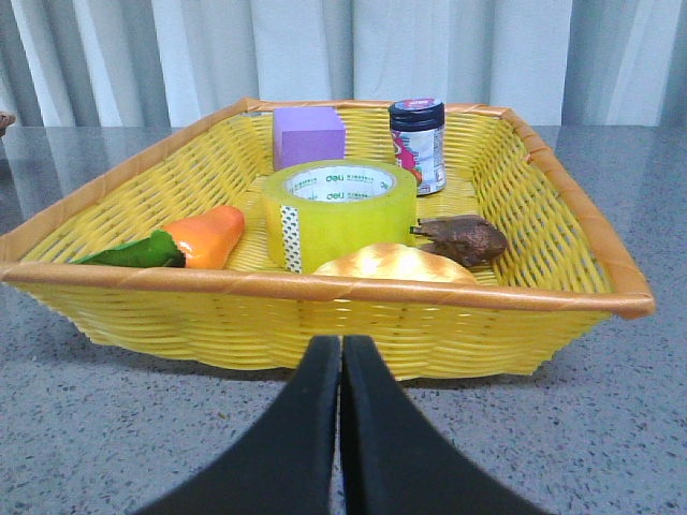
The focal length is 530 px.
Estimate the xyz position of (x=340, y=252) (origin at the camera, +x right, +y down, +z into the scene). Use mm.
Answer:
(1, 4, 299)

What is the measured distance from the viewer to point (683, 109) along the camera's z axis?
690 millimetres

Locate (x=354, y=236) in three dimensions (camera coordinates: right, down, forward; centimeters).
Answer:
(0.8, -0.5, 29.5)

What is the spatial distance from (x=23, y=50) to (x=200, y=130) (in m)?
0.455

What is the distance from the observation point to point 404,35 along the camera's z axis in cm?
65.9

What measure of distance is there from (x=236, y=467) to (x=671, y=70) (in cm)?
78.4

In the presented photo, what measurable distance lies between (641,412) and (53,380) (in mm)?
270

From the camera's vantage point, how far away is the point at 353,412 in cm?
8.5

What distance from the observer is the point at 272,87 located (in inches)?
27.65

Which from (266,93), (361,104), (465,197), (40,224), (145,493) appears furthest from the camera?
(266,93)

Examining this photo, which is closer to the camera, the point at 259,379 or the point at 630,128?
the point at 259,379

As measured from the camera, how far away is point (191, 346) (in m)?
0.231

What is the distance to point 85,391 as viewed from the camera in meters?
0.252

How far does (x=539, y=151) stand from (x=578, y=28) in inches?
16.41

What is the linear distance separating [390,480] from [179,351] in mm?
192

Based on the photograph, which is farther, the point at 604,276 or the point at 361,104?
the point at 361,104

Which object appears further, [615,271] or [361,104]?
[361,104]

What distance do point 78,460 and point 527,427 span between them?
184 mm

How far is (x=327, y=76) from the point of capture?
0.688 metres

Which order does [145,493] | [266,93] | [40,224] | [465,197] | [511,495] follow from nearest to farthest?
[511,495], [145,493], [40,224], [465,197], [266,93]

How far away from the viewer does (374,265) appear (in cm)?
25.4

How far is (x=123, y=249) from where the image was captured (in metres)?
0.246

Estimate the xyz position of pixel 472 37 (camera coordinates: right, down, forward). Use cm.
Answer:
(16.9, -26.4, 67.6)
